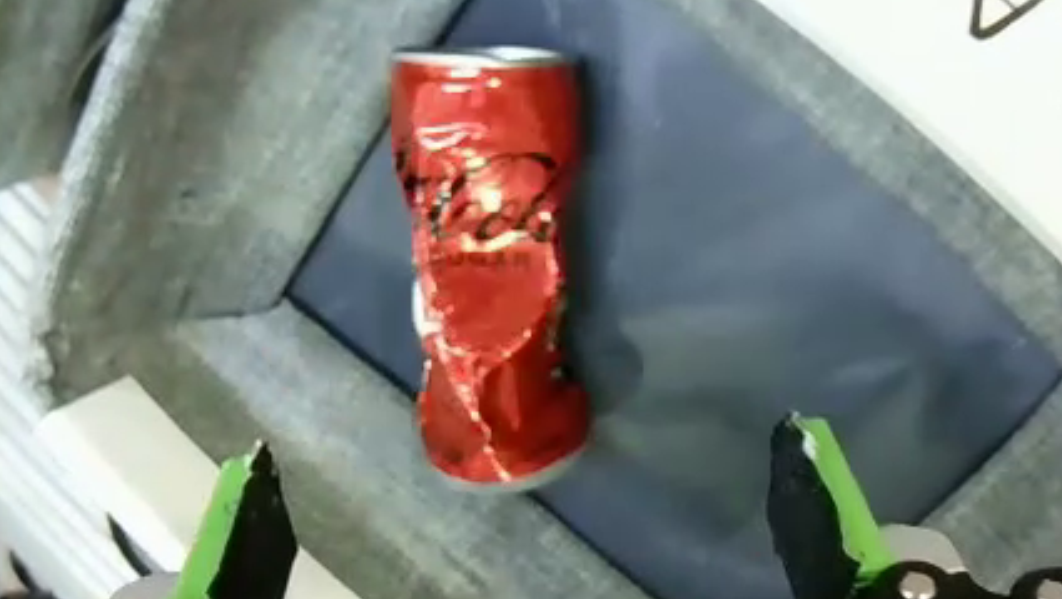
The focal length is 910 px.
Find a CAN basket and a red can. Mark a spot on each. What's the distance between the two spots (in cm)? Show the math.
CAN basket: at (178, 108), depth: about 24.8 cm
Red can: at (492, 278), depth: about 24.7 cm
Gap in the image plane: about 10.2 cm
Depth gap = 24.8 - 24.7 = 0.1 cm
Straight-line distance = sqrt(gap in the image plane^2 + depth gap^2) = sqrt(10.2^2 + 0.1^2) = 10.2 cm
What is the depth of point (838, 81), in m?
0.227
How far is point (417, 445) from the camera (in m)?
0.317
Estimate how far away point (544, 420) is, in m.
0.262
